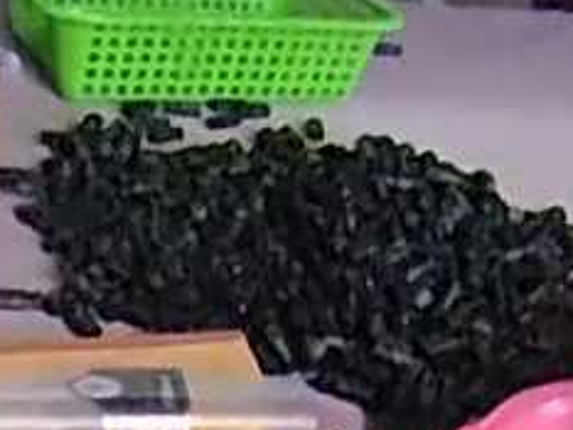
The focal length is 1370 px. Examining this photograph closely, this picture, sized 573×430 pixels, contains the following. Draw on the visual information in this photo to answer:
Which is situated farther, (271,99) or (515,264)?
(271,99)

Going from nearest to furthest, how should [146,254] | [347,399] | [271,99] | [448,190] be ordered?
[347,399], [146,254], [448,190], [271,99]

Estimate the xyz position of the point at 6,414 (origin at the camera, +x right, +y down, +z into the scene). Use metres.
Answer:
(-0.119, 0.084, 0.572)

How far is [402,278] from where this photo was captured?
0.763 m

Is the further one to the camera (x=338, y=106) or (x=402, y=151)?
(x=338, y=106)

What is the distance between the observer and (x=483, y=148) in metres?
1.115

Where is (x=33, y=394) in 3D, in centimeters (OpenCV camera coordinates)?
(-10.9, 7.7, 58.2)

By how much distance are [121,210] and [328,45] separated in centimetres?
28.0

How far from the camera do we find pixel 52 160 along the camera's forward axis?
88.5cm

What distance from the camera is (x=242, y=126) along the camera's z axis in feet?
3.379

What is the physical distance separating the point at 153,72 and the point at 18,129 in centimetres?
13.2

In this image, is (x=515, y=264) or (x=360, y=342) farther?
(x=515, y=264)

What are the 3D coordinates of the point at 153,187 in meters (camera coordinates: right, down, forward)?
(-0.085, -0.017, 0.875)

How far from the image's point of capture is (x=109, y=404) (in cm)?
58.3

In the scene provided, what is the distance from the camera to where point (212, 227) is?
812 mm

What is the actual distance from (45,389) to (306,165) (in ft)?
1.117

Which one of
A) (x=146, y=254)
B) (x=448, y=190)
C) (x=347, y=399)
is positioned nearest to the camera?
(x=347, y=399)

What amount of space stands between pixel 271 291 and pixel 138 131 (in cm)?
25.6

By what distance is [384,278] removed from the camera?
759mm

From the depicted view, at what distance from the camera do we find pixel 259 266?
0.772m

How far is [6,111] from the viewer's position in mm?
933

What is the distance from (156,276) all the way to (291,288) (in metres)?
0.076

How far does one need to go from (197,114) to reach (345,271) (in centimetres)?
31.1
